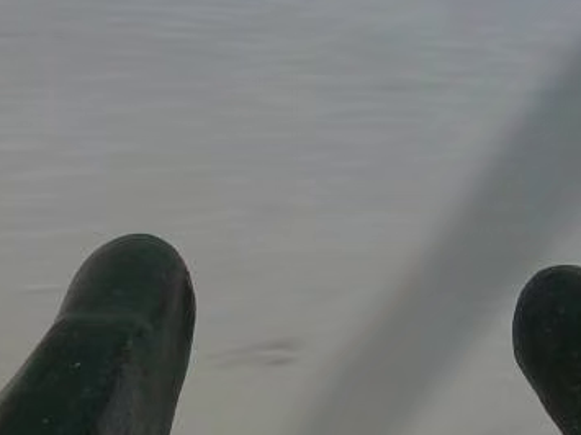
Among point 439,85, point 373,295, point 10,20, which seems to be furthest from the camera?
point 373,295

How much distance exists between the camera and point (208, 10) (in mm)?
186

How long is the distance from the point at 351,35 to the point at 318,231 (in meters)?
0.068

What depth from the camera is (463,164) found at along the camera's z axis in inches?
8.78

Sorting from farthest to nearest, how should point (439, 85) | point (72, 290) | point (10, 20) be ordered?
point (439, 85) → point (10, 20) → point (72, 290)

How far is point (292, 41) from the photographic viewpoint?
0.194 meters

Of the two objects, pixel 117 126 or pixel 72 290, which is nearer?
pixel 72 290

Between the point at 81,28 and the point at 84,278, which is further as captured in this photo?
the point at 81,28

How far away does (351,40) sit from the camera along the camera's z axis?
19.6cm

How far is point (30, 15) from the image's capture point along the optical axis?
181 millimetres

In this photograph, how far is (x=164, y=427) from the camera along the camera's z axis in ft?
0.286

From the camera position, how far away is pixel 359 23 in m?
0.193

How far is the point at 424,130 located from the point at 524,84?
0.113 ft

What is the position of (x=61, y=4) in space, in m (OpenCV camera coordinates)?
(-0.060, -0.056, 0.180)

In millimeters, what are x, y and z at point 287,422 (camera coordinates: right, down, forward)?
(-1, 87, 278)

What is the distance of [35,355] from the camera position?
0.071 metres

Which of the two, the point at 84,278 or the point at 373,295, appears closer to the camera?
the point at 84,278

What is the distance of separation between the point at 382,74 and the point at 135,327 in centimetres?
14.7

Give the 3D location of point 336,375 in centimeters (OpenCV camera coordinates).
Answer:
(1.9, 6.4, 26.7)

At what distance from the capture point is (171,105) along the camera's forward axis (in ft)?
0.653

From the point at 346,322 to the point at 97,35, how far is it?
0.441 ft

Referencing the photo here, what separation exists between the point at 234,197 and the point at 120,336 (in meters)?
0.147
